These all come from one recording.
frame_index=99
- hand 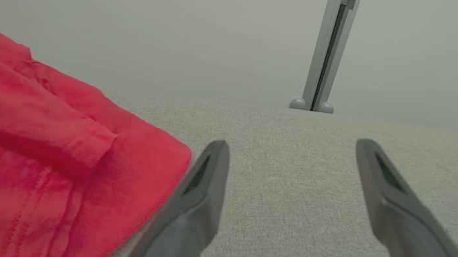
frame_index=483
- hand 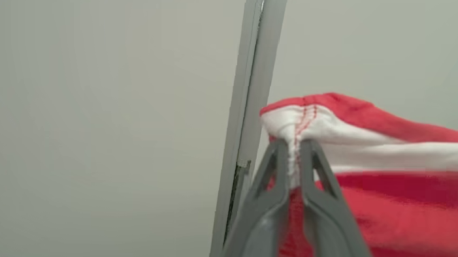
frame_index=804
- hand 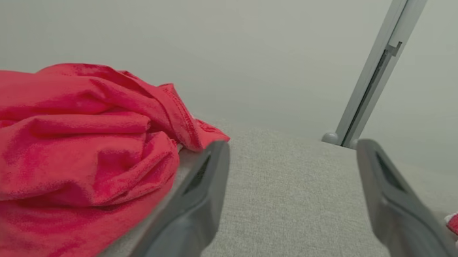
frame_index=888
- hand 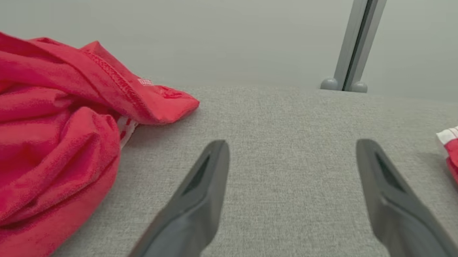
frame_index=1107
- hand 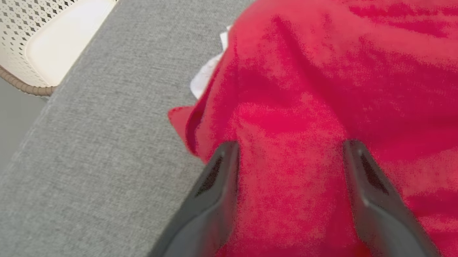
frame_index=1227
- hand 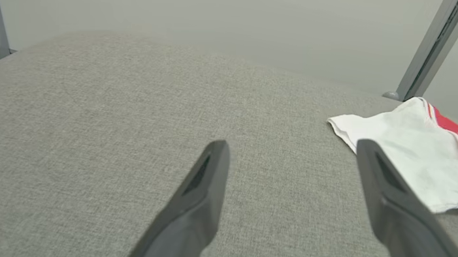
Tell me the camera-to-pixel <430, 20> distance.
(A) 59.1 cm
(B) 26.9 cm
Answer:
A
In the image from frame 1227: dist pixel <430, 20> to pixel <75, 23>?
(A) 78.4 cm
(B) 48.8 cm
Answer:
A
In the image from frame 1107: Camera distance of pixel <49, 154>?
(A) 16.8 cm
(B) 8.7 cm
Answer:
A
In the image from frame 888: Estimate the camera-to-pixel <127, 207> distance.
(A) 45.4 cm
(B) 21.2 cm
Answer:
B
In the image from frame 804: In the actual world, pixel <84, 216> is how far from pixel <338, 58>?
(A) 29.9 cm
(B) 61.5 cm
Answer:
B
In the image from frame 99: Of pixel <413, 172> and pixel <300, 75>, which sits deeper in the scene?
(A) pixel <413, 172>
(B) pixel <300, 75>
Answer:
B
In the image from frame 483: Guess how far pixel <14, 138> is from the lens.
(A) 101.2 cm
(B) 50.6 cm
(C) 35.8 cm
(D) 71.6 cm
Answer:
B
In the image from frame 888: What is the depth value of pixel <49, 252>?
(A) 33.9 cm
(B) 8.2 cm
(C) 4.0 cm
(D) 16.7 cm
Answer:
D
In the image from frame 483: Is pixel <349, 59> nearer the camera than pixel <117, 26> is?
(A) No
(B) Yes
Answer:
A
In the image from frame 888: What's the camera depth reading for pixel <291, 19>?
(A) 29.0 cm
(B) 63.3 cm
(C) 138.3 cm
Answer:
B
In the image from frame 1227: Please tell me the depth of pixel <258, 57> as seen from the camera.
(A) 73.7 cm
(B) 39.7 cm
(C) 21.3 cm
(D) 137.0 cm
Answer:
A
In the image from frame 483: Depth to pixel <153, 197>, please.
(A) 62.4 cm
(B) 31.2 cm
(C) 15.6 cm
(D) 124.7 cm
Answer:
A
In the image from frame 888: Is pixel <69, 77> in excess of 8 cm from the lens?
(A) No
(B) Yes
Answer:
B
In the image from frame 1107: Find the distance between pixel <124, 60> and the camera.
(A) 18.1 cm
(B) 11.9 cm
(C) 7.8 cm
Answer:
A
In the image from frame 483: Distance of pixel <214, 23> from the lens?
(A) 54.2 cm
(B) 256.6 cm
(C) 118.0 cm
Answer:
A
